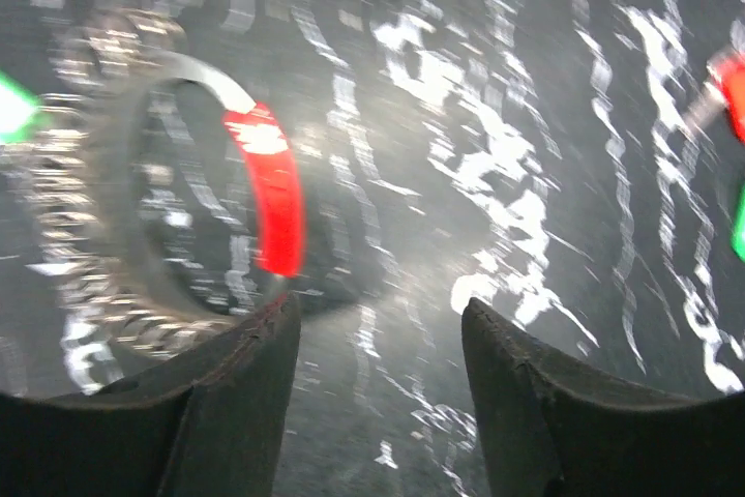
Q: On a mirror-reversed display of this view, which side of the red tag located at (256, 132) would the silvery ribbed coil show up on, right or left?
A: right
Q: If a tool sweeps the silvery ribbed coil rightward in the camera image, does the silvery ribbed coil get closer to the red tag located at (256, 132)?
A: yes
